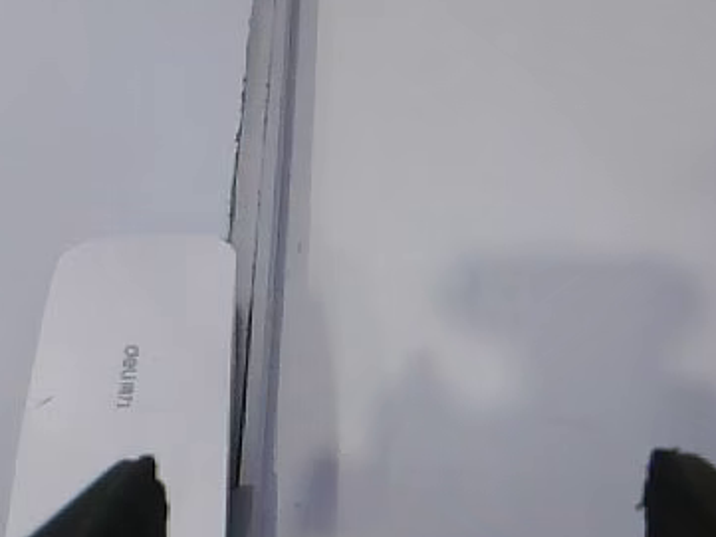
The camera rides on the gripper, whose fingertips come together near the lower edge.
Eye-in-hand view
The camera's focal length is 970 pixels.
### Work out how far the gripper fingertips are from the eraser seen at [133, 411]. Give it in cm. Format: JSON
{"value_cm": 19.5}

